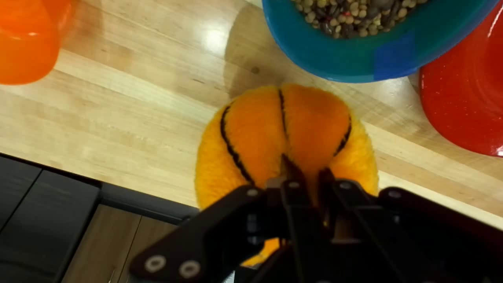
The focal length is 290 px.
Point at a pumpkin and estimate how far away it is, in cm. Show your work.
Location: (259, 129)
Opposite edges: (199, 148), (370, 142)
Apparent size = √((370 - 199)² + (148 - 142)²) = 171 px
Real size ≈ 9.8 cm
Distance = focal length · real size / apparent size = 290 · 9.8 / 171 = 16.6 cm
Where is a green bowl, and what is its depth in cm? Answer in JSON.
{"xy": [341, 58], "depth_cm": 19.0}
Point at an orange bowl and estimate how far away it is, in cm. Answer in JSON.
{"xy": [27, 54], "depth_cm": 22.3}
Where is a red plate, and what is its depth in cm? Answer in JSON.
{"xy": [468, 110], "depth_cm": 24.6}
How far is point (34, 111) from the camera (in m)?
0.30
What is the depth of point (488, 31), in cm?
20.1
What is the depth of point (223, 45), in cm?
23.1
